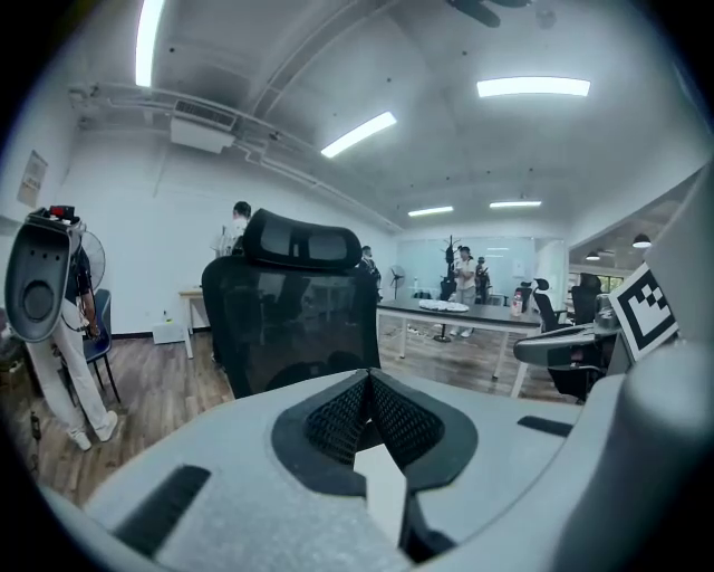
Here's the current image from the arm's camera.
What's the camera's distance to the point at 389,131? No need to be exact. about 237 centimeters
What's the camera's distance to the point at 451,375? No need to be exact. about 150 centimeters
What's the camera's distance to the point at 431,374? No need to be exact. about 155 centimeters
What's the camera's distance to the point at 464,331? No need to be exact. about 269 centimeters
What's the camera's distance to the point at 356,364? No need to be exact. about 49 centimeters
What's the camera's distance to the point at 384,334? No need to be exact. about 275 centimeters
